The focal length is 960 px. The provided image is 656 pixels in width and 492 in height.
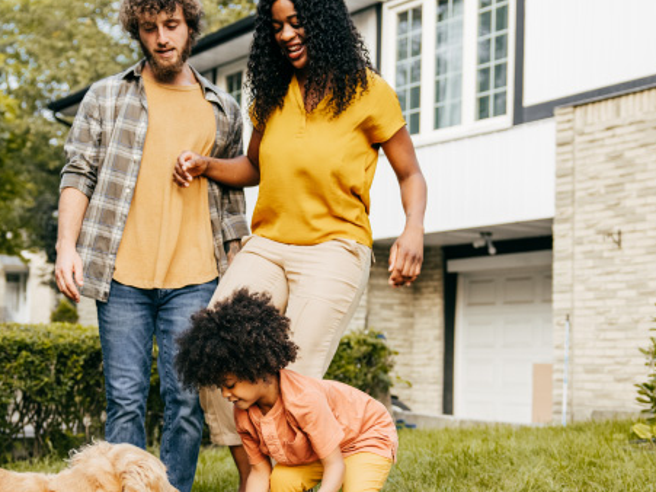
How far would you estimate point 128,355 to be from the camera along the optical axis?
13.2 feet

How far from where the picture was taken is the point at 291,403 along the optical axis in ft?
11.1

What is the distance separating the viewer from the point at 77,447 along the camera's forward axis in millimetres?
8374

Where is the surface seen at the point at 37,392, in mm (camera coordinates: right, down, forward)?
(-2511, 1263, 8129)

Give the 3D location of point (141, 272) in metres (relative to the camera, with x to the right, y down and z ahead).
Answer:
(-0.80, 0.12, 4.06)

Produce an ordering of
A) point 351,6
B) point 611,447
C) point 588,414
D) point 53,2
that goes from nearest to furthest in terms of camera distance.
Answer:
point 611,447 → point 588,414 → point 351,6 → point 53,2

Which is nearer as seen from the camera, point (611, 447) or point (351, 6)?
point (611, 447)

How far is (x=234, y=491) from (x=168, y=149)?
2.11 meters

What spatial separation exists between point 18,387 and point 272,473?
4.97 metres

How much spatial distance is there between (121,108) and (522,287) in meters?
12.6

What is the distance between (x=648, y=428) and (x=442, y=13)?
366 inches

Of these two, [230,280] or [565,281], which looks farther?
[565,281]

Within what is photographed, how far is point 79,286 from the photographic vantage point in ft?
12.7

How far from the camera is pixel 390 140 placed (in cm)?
392

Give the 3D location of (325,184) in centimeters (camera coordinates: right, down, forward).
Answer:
(-1, -24, 374)

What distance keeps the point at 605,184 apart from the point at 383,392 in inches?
178

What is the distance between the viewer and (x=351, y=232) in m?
3.83

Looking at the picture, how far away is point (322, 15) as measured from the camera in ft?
12.4

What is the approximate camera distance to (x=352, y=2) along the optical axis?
636 inches

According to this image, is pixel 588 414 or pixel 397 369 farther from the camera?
pixel 397 369

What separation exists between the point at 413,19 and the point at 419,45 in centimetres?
50

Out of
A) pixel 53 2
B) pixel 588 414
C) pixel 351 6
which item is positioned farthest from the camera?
pixel 53 2

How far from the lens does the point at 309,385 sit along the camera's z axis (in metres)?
3.50
